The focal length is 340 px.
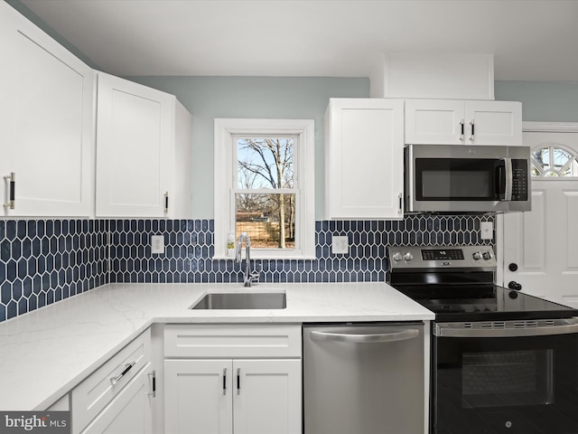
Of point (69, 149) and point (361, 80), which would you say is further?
point (361, 80)

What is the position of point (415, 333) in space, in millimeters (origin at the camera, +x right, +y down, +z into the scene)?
(631, 577, 1701)

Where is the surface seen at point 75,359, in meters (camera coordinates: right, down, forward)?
(-0.71, 0.47, 1.13)

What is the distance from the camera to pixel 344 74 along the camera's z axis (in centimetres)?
242

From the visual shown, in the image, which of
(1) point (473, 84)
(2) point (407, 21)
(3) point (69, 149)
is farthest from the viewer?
(1) point (473, 84)

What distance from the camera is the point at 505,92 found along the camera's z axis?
99.7 inches

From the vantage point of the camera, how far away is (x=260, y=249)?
2.49 meters

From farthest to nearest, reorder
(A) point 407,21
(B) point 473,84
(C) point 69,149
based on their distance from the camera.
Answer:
(B) point 473,84 > (A) point 407,21 > (C) point 69,149

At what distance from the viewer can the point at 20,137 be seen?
3.94 feet

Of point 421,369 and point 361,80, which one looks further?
point 361,80

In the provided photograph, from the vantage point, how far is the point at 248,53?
213 cm

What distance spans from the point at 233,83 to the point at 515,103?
6.06ft

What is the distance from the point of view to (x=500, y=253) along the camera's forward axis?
249 cm

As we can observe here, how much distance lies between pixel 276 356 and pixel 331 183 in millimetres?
1031

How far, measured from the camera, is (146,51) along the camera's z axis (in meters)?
2.09

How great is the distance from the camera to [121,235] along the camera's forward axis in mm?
2414

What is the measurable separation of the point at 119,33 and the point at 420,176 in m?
1.90

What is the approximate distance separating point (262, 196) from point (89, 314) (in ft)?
4.32

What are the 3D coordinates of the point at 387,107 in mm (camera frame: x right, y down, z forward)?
(604, -670, 2088)

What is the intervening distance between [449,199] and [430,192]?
12cm

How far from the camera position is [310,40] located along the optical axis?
1.97m

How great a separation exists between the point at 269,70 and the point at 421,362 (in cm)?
201

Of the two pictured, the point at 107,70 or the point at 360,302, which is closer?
the point at 360,302
